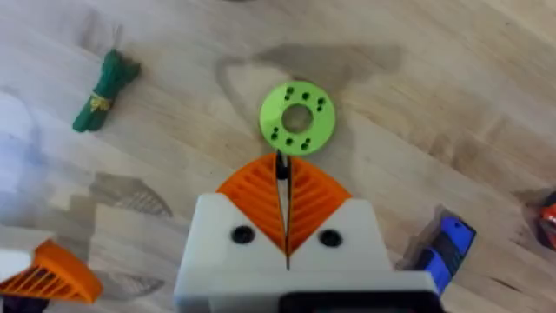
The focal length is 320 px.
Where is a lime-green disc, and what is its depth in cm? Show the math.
Position in the image: (296, 94)
Edge pixels: (260, 118), (334, 118)
Apparent size = 334 - 260 = 74 px
Physical size ≈ 8.7 cm
Depth = focal length * physical size / apparent size = 320 * 8.7 / 74 = 37.6 cm
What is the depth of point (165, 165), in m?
0.398
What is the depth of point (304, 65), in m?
0.377
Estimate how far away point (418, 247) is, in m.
0.438
